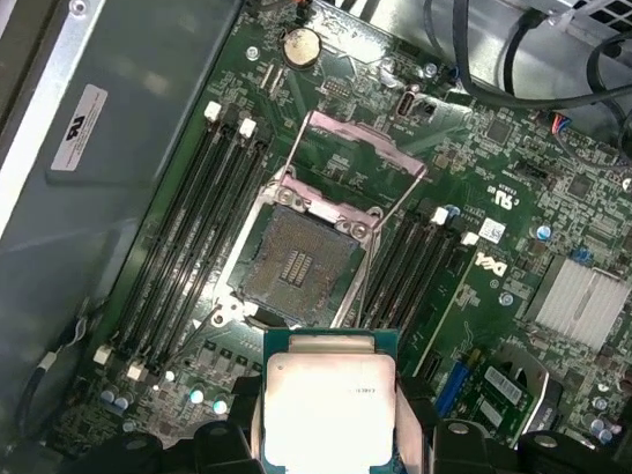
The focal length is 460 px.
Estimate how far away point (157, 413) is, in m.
0.275
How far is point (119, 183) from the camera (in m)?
0.210
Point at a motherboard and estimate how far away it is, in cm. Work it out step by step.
Location: (342, 190)
Edges: (150, 208), (621, 419)
Apparent size = √((621 − 150)² + (419 − 208)²) = 516 px
Actual size ≈ 31.5 cm
Distance from the camera = focal length × actual size / apparent size = 460 × 31.5 / 516 = 28.1 cm
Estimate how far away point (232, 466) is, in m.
0.090
